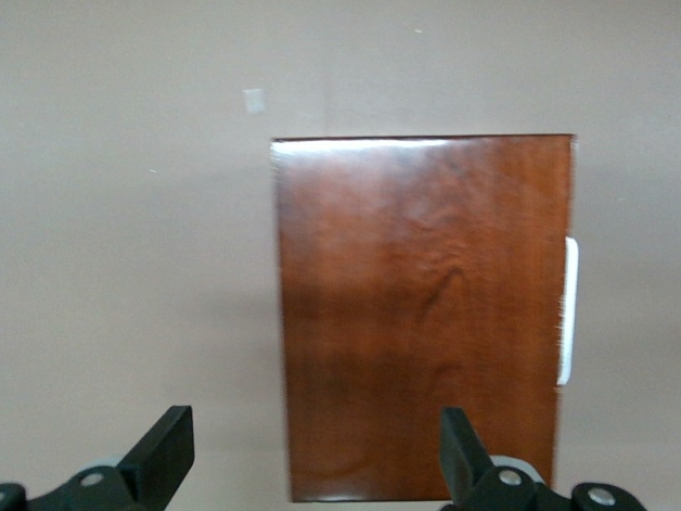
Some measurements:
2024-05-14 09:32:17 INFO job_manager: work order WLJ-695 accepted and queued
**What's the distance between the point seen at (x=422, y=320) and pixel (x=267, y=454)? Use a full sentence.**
Between the point seen at (x=422, y=320) and pixel (x=267, y=454), the distance is 38.7 centimetres.

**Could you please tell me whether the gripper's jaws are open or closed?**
The gripper's jaws are open, with a wide gap between them.

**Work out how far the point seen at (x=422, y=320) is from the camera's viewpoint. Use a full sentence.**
The distance from the camera to the point seen at (x=422, y=320) comes out to 37.4 centimetres.

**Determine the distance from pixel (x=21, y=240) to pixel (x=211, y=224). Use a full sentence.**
From pixel (x=21, y=240) to pixel (x=211, y=224) it is 26.8 centimetres.

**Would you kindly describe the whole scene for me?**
A glossy, reddish-brown rectangular panel with a wood-grain look is set against a plain, pale greyish-beige surface. A white item shows along its right edge, and a small pale square is on the surface to the upper left. Two black gripper fingers reach in from the bottom of the view.

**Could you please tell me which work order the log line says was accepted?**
The log line says work order WLJ-695 was accepted.

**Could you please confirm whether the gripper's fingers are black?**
Yes, they are black.

